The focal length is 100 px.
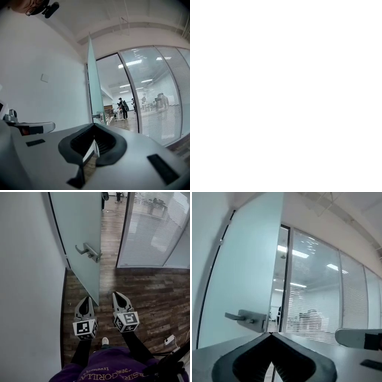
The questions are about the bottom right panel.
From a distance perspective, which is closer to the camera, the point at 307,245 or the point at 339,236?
the point at 307,245

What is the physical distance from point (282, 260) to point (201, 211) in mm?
1026

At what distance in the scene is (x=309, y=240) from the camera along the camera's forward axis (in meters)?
1.594

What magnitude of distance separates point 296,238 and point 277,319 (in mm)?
1198

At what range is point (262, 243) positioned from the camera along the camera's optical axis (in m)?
0.488

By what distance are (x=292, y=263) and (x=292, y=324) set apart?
78.1 cm

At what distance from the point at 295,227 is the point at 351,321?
6.240 feet

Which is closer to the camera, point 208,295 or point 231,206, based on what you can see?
point 208,295

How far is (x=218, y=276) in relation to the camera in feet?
2.429

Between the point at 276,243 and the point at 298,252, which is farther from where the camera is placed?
the point at 298,252

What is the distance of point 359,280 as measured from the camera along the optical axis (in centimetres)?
208.6

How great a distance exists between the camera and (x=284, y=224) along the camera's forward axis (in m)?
1.395

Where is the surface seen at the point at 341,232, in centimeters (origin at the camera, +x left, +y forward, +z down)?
(-130.8, 211.9, -125.7)

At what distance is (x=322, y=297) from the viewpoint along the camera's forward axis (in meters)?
1.480

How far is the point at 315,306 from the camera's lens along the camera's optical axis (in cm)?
139.6

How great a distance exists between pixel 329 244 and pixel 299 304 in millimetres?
1322

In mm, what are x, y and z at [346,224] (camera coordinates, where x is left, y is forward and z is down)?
(-1690, 2382, -1663)

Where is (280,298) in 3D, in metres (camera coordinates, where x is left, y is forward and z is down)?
(0.082, 1.191, 0.132)

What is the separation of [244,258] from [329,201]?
2392 mm

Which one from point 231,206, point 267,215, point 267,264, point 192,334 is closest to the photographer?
point 267,264

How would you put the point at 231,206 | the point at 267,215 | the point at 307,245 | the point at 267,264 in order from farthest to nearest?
1. the point at 307,245
2. the point at 231,206
3. the point at 267,215
4. the point at 267,264

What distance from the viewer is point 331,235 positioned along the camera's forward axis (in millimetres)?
1895

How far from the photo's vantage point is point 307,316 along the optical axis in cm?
131.0
